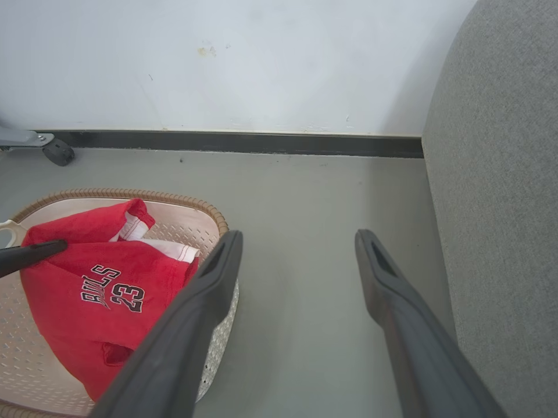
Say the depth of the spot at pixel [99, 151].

Approximately 714 millimeters.

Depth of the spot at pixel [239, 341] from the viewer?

It's 366 millimeters away.

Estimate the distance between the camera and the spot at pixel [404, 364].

The camera is 59 millimeters from the spot at pixel [404, 364].

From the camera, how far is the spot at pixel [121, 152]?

694 millimeters from the camera.

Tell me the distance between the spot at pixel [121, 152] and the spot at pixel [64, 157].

Somewhere around 124 millimeters.

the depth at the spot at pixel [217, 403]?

Roughly 322 millimeters from the viewpoint.

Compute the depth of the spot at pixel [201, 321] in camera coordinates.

75 millimeters.

